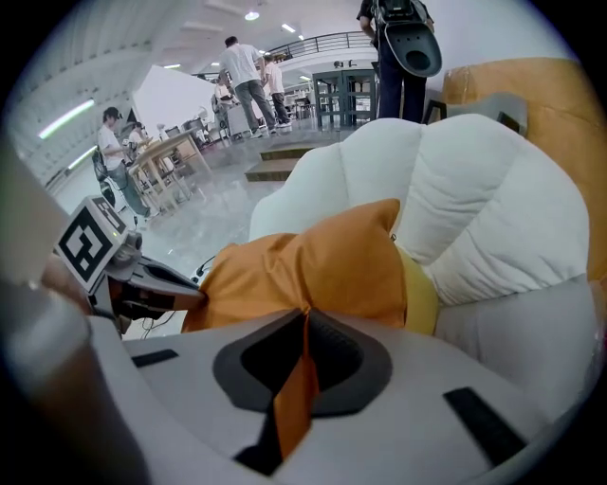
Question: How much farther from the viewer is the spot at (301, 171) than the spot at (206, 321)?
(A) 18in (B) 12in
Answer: B

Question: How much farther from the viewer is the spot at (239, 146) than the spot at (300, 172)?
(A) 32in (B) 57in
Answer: B

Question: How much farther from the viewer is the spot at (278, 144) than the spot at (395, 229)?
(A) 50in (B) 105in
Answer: A

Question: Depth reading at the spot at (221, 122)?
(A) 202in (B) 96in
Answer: B

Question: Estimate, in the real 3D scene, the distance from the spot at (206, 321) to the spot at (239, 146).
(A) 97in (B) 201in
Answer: A

